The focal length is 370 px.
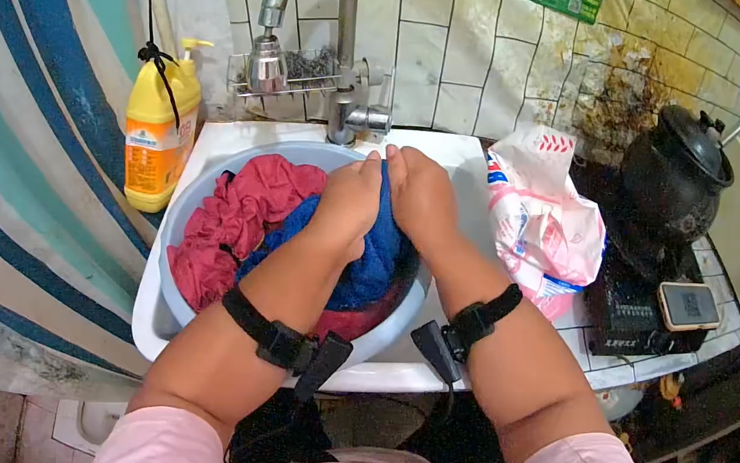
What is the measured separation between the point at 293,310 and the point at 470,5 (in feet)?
1.51

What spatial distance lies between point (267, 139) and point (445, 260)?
0.37 m

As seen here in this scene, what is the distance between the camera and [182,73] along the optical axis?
0.43 m

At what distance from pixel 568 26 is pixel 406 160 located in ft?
1.25

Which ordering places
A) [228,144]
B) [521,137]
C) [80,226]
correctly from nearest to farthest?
[80,226]
[521,137]
[228,144]

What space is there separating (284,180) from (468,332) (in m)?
0.32

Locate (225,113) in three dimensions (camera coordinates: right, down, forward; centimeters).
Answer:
(-25.9, -21.3, 59.8)

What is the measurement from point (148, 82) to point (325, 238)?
300 mm

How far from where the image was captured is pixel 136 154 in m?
0.41

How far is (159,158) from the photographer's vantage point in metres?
0.43

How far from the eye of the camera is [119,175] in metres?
0.43

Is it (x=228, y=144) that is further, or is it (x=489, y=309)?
(x=228, y=144)

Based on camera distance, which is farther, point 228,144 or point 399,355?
point 228,144

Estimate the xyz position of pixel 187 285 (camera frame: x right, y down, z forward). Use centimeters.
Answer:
(-20.2, 6.3, 36.9)

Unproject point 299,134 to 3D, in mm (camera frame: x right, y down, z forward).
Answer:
(-116, -160, 581)

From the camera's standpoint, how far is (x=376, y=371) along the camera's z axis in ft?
1.22

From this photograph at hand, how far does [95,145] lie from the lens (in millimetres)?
366

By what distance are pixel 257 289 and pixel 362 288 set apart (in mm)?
145

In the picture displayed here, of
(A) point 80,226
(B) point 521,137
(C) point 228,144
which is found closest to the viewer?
(A) point 80,226

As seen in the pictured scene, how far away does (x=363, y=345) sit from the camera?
0.39m

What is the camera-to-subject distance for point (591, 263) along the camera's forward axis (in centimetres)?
43.9

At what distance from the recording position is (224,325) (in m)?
0.29
